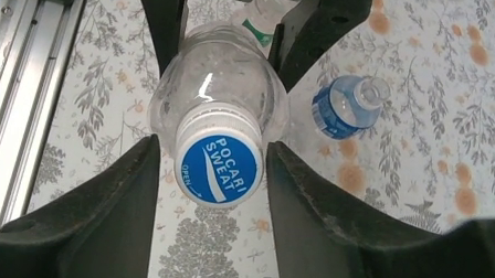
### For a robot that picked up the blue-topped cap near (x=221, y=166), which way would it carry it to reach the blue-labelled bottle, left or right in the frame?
right

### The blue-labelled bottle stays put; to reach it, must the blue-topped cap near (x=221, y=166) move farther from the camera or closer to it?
farther

